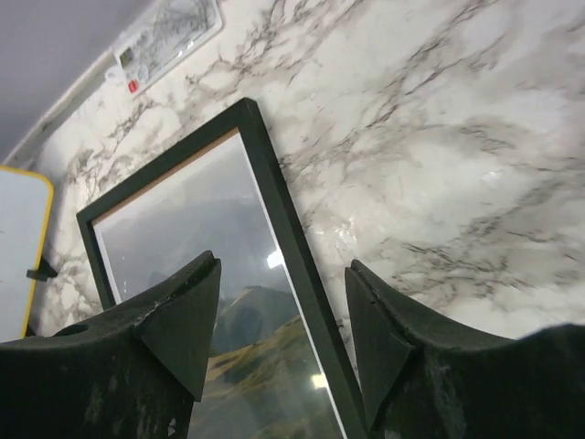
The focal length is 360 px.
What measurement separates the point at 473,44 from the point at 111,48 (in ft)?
1.455

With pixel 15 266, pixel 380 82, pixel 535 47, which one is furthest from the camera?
pixel 15 266

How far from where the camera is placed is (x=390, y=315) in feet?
0.284

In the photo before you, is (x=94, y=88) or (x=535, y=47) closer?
(x=535, y=47)

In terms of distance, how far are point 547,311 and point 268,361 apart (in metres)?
0.257

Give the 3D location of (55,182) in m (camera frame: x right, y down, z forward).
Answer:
(-0.390, -0.065, 0.575)

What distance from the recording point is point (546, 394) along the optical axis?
0.108ft

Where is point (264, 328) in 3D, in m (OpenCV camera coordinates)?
(-0.032, 0.112, 0.376)

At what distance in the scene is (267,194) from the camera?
355 mm

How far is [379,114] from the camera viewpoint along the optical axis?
30.9 centimetres

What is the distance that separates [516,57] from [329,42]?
154 millimetres

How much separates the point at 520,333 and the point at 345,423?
0.174 m

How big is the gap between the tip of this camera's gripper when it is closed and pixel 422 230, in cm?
18.8

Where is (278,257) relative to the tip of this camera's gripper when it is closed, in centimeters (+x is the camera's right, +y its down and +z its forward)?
(-1.1, 1.6, 21.3)

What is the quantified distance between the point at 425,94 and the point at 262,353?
0.295m

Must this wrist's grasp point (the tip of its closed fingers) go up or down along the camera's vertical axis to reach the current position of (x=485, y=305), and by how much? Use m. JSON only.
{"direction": "down", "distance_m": 0.046}

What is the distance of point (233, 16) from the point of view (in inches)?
14.85

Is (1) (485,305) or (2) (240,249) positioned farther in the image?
(2) (240,249)

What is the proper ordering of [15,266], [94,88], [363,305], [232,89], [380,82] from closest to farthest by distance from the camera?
1. [363,305]
2. [380,82]
3. [232,89]
4. [94,88]
5. [15,266]

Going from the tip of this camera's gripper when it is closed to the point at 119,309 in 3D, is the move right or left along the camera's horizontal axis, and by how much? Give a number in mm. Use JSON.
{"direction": "left", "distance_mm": 39}

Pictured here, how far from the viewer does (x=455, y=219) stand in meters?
0.286

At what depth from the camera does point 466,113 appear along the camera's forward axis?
0.276 meters

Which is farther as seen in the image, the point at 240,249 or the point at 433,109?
the point at 240,249

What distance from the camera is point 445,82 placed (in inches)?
11.09

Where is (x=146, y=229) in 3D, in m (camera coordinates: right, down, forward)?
(-0.194, 0.009, 0.465)

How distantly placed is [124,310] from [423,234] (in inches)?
10.16

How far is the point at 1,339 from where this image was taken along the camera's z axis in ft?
1.983
